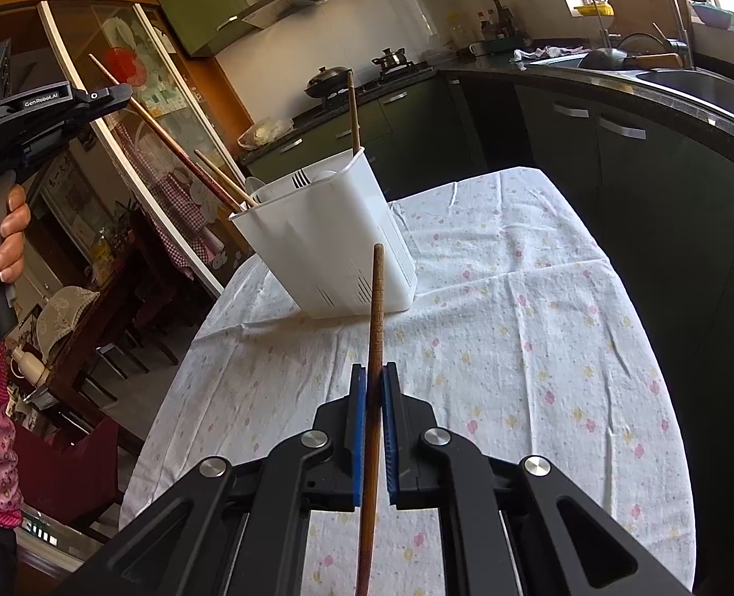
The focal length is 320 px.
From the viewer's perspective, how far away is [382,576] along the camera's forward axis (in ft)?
0.504

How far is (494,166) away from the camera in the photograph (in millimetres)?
1413

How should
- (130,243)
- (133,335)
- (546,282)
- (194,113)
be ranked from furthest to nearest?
(133,335)
(130,243)
(194,113)
(546,282)

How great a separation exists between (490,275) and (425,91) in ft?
5.437

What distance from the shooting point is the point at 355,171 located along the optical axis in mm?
243

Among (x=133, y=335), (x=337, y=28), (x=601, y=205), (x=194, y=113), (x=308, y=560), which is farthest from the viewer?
(x=133, y=335)

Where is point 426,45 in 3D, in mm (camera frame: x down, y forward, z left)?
(-1759, 1723, -414)

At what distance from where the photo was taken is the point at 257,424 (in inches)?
11.89

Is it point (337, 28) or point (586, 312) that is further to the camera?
point (337, 28)

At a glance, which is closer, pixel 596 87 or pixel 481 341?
pixel 481 341

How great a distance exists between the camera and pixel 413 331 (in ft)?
0.986

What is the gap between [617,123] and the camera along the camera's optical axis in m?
0.396

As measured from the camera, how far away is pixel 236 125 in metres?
1.848

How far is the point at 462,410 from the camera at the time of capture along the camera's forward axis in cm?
22.4

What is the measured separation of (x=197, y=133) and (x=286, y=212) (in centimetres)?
163.6

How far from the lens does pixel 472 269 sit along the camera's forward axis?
0.324m

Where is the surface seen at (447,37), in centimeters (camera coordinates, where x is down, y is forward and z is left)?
(-182.9, 167.7, -56.5)

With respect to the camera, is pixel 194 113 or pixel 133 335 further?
pixel 133 335

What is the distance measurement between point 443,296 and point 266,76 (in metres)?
2.318

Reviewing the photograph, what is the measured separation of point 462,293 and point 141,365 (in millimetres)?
2702

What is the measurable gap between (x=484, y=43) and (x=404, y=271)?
5.982 feet

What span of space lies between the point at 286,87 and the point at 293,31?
44.4cm

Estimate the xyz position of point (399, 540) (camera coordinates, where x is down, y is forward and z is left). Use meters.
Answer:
(0.160, 0.170, -0.021)
